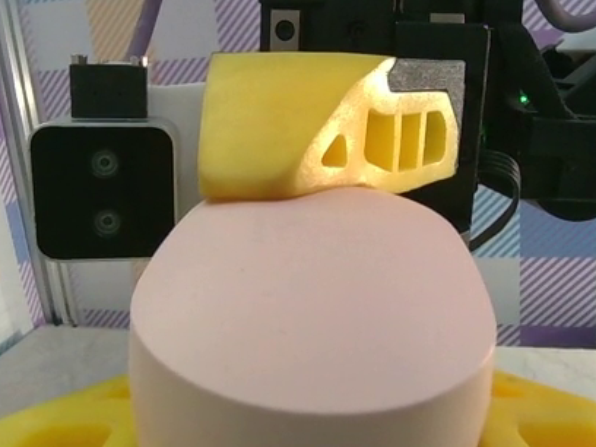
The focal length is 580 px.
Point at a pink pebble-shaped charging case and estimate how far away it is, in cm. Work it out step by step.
Location: (311, 349)
Edges: (130, 356), (493, 356)
Size in the image = 493 - 130 = 363 px
Physical size ≈ 3.7 cm
Depth = focal length * physical size / size in the image = 580 * 3.7 / 363 = 5.9 cm
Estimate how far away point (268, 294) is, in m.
0.063
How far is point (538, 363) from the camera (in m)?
0.599
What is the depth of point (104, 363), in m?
0.675
